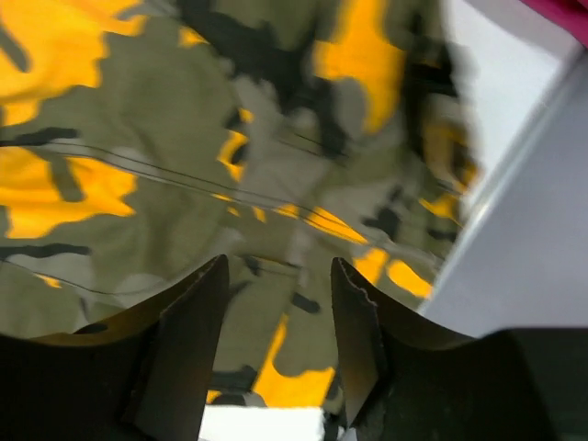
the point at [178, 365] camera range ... 3.4 inches
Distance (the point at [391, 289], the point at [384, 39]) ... 7.8 inches
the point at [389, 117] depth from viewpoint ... 10.7 inches
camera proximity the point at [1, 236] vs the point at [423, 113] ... The point at [1, 236]
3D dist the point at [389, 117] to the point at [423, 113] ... 1.1 inches
